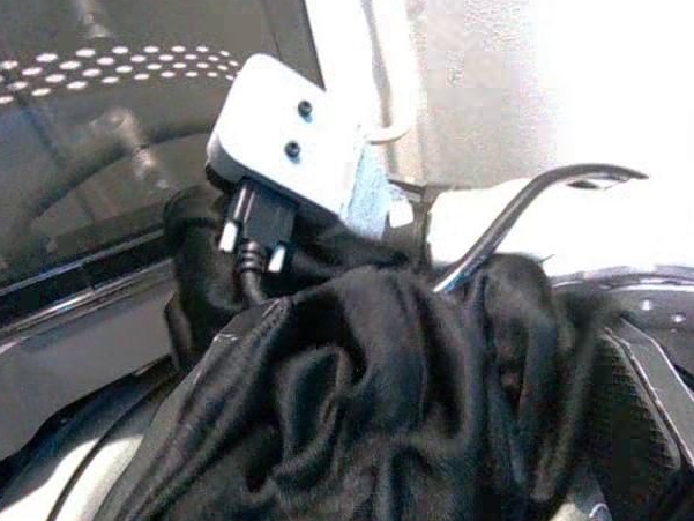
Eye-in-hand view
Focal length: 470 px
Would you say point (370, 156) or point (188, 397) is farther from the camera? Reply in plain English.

Of point (370, 156) and point (188, 397), the one farther from the camera is point (370, 156).

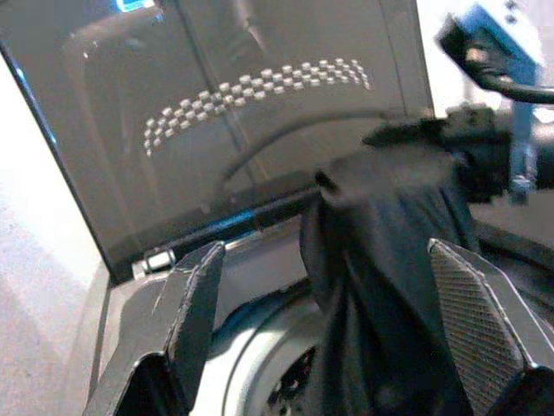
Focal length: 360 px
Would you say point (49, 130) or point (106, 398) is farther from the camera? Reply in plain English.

Of point (49, 130) and point (106, 398), the one farther from the camera is point (49, 130).

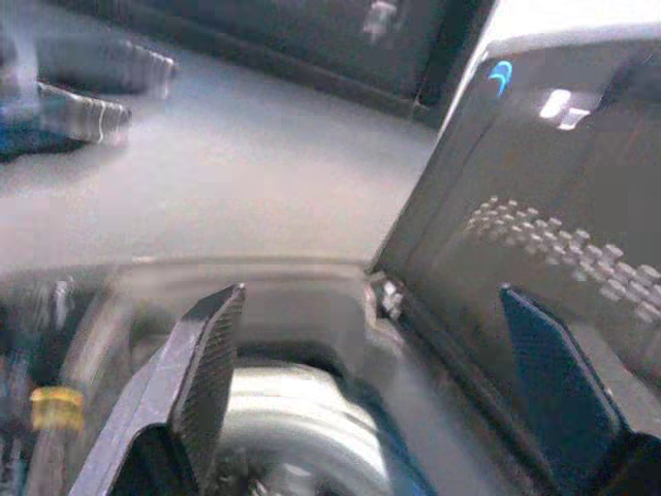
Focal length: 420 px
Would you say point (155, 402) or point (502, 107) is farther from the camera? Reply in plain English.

Of point (155, 402) and point (502, 107), the one farther from the camera is point (502, 107).

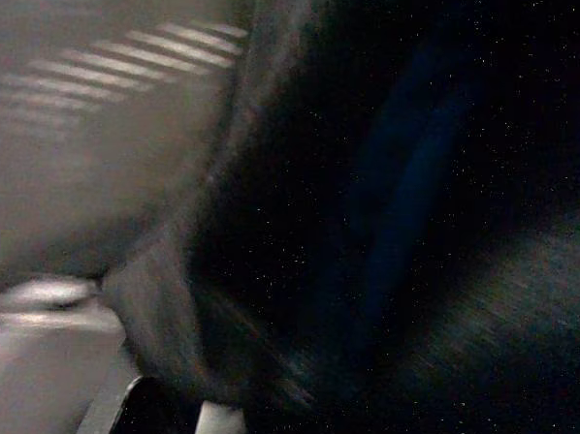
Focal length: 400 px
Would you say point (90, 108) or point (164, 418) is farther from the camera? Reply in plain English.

Of point (90, 108) and point (164, 418), the one farther from the camera is point (90, 108).

